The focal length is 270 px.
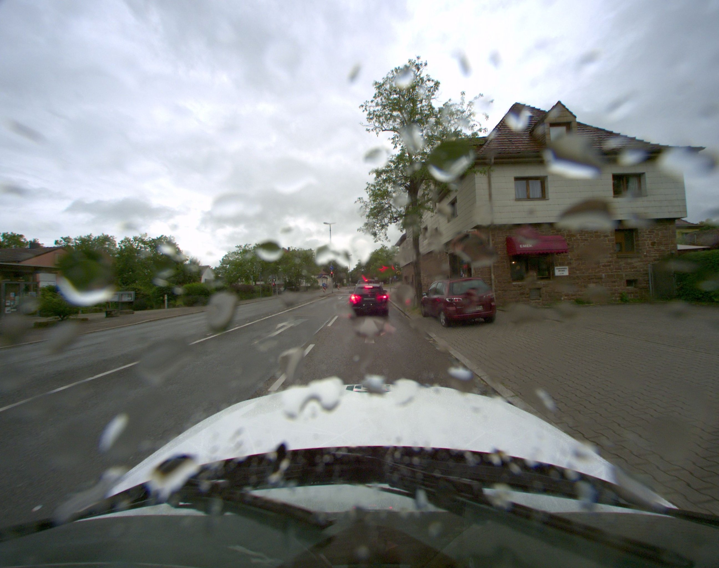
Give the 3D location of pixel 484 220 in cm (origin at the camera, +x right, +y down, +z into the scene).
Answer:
(548, -279, 1228)

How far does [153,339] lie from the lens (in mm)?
8121

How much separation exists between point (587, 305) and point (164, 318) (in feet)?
70.3

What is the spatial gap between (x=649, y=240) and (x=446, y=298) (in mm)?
12040

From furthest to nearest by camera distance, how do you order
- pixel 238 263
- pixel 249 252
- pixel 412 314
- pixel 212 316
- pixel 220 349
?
pixel 249 252
pixel 238 263
pixel 212 316
pixel 412 314
pixel 220 349

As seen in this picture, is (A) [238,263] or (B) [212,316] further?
(A) [238,263]

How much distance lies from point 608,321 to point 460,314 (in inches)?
153

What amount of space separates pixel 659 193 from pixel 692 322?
30.3 feet

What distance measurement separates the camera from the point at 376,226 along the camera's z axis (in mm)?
15569

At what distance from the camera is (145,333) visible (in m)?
9.57

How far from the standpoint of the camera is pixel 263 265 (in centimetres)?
6003

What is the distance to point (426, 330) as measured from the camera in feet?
27.2

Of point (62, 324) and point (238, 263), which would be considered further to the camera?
point (238, 263)

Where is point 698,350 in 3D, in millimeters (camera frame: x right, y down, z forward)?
(5704, 1140, 4594)

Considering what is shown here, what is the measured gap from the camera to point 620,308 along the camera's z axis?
998 cm

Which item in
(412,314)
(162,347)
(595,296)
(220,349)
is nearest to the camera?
(220,349)

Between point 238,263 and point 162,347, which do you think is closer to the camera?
point 162,347

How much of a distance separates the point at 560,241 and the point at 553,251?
0.56 meters

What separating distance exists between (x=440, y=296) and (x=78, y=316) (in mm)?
18215

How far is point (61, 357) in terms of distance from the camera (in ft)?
20.9

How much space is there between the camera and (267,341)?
717cm

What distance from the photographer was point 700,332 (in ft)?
19.0

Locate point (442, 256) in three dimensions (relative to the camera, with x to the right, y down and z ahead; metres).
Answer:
(5.28, -1.75, 18.24)
